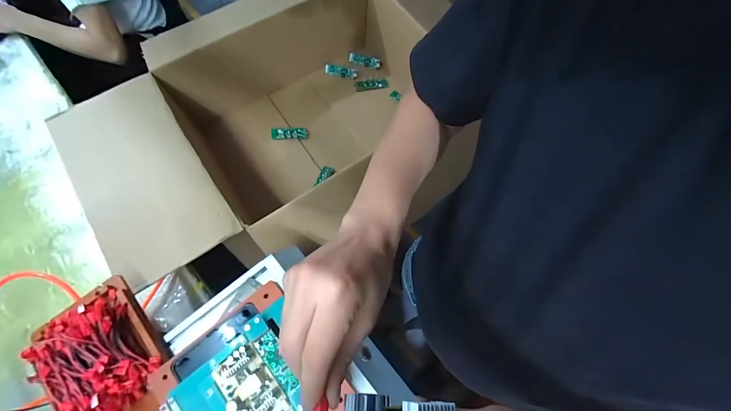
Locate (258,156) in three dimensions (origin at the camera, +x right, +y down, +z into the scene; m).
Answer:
(-0.297, -0.137, 0.874)

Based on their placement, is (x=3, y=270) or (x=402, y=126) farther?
(x=3, y=270)

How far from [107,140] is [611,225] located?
0.831 m

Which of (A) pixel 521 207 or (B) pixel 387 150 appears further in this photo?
(B) pixel 387 150

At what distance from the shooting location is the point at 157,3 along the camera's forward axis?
109.8 cm

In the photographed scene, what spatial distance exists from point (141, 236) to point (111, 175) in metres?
0.151

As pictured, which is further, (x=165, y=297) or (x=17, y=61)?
(x=17, y=61)

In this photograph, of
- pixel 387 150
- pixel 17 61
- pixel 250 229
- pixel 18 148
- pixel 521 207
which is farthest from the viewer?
pixel 17 61

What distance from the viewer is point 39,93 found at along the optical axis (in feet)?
2.668

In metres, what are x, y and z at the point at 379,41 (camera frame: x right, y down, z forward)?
(0.044, -0.503, 0.967)

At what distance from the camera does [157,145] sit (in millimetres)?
643

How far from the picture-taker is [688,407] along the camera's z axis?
21.7 centimetres

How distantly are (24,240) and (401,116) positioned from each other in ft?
2.860

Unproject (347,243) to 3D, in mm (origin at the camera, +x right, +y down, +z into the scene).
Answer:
(-15, 31, 258)

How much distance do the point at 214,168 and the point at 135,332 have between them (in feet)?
1.406

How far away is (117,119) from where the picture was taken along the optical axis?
2.148ft

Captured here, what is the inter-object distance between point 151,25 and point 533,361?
1445 millimetres

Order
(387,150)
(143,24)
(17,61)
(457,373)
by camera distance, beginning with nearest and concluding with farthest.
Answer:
(387,150) < (457,373) < (17,61) < (143,24)

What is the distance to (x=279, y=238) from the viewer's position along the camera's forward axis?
24.10 inches

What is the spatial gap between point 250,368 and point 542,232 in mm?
382

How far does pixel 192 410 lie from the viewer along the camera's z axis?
15.77 inches

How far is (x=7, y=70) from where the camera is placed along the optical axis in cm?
84.4

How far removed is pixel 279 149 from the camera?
0.905 metres
